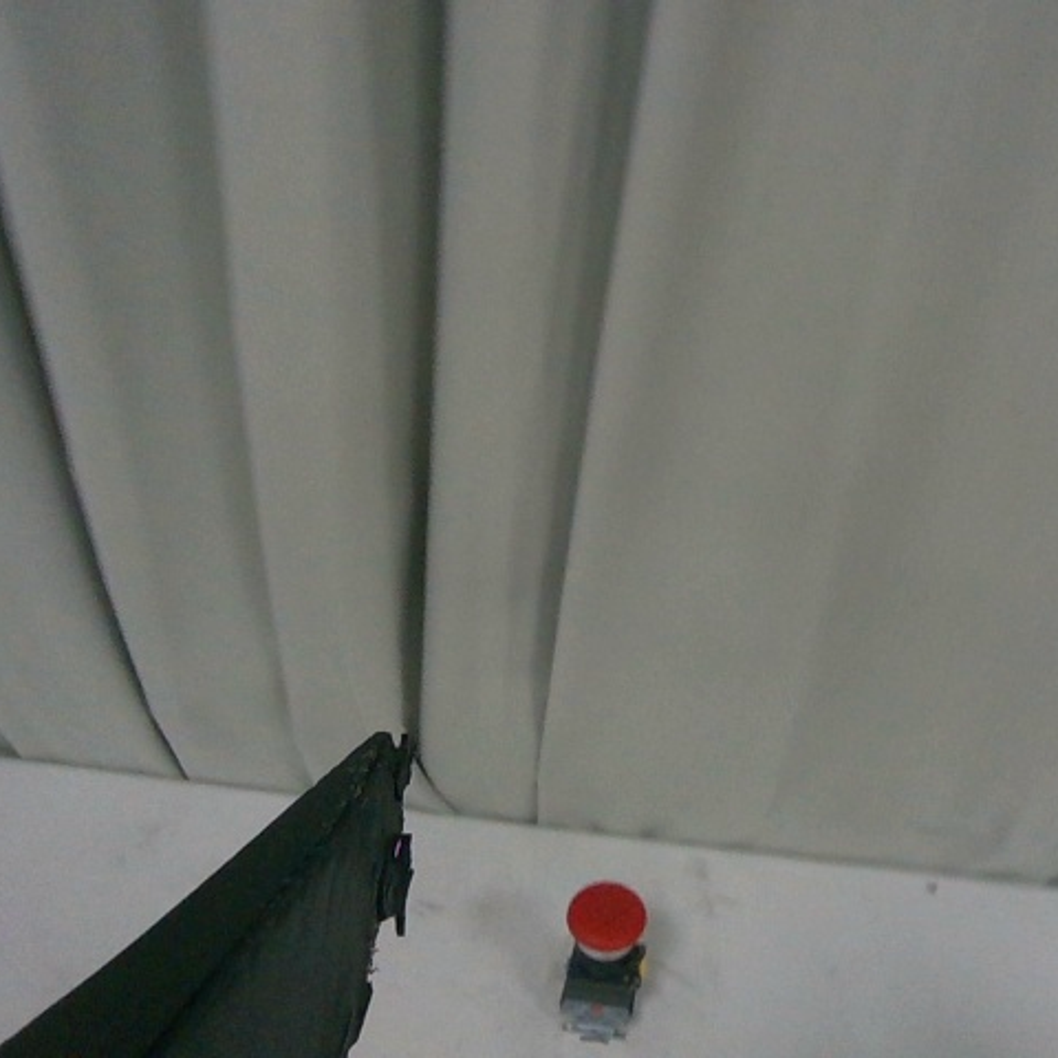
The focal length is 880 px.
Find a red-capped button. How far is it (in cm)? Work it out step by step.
Position in the image: (605, 913)
Edges: (580, 892), (633, 945)
Apparent size = √((633 − 580)² + (945 − 892)²) = 75 px
True size ≈ 3.5 cm
Depth = focal length × true size / apparent size = 880 × 3.5 / 75 = 41.1 cm
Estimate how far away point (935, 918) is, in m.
0.524
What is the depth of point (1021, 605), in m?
0.418
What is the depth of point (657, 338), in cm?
35.6
